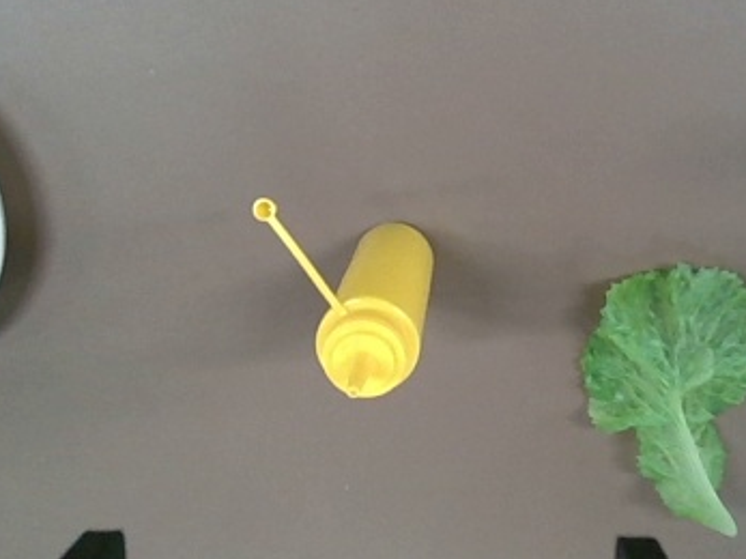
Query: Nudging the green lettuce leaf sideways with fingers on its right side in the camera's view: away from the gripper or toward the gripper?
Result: toward the gripper
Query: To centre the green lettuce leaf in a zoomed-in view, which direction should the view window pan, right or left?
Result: right
